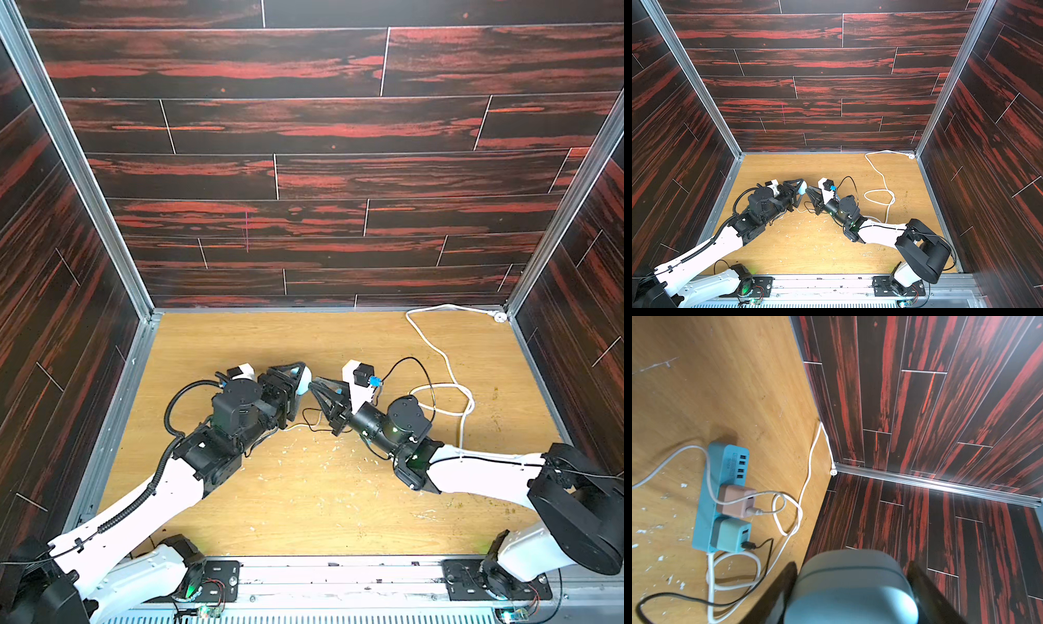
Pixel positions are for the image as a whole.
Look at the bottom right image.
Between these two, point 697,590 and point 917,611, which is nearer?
point 917,611

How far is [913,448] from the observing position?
2.194ft

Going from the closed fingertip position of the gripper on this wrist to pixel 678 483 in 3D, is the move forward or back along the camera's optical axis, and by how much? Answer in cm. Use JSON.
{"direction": "forward", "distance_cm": 15.1}

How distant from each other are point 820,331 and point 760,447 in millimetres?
295

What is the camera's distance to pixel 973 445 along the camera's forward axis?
0.572m

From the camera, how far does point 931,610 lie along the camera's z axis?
0.062 meters

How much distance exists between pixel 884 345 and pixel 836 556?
0.461 metres

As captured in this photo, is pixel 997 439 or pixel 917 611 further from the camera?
pixel 997 439

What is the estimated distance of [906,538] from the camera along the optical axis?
0.740m

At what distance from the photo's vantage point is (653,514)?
22.5cm

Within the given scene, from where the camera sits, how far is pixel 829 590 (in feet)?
0.221

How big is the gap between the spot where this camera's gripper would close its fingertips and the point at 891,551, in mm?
720

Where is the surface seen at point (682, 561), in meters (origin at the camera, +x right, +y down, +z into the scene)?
(-0.224, 0.124, 0.264)

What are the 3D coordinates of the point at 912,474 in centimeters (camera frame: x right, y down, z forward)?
(36.9, 2.0, 82.6)

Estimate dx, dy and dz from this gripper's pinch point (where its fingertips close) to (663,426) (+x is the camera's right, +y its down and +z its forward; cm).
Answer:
(-21.4, -10.0, 12.7)

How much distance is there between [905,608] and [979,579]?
0.854 m

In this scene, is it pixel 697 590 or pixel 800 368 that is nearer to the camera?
pixel 697 590

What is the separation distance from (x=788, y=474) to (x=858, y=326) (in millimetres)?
380

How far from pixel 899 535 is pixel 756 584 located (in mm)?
568

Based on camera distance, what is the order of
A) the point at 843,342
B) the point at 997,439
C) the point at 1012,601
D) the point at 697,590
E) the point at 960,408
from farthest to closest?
the point at 1012,601 → the point at 997,439 → the point at 960,408 → the point at 843,342 → the point at 697,590

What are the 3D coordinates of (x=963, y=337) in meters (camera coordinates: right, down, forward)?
(0.260, -0.255, 0.343)

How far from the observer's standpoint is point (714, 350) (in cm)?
26.4

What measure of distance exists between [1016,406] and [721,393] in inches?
26.16

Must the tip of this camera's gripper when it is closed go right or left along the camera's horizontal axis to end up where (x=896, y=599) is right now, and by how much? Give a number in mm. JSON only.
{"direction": "right", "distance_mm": 17}

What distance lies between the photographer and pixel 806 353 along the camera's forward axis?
0.478m

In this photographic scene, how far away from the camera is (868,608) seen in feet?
0.219

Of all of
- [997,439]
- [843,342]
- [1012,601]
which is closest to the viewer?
[843,342]
